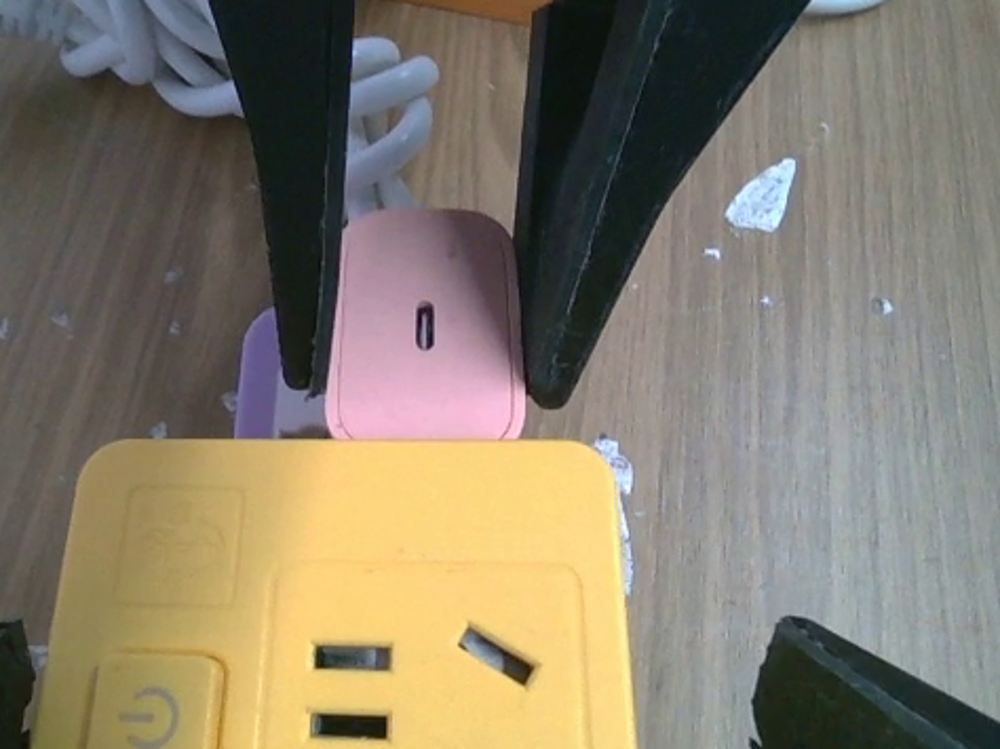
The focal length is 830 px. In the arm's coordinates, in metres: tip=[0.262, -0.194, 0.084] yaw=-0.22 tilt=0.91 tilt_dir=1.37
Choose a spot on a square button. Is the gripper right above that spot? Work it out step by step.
Square button: at (159, 699)
Going straight down, the gripper lands at: (389, 677)
Offset right in the picture ~ -0.022 m
Offset up in the picture ~ -0.004 m
Picture right, in the arm's axes = (cos(yaw), sin(yaw)) = (cos(-0.22), sin(-0.22)) = (0.976, -0.218)
Picture up, in the arm's axes = (-sin(yaw), cos(yaw)) = (0.218, 0.976)
Move = offset right * picture right + offset up * picture up = -0.022 * (0.976, -0.218) + (-0.004) * (0.218, 0.976) = (-0.022, 0.001) m
Goal = tip + move = (0.262, -0.194) + (-0.022, 0.001) = (0.240, -0.193) m
Distance to move = sqrt((-0.022)**2 + 0.001**2) = 0.022 m
Lined up (within 0.02 m)? 0.022 >= 0.02, so no
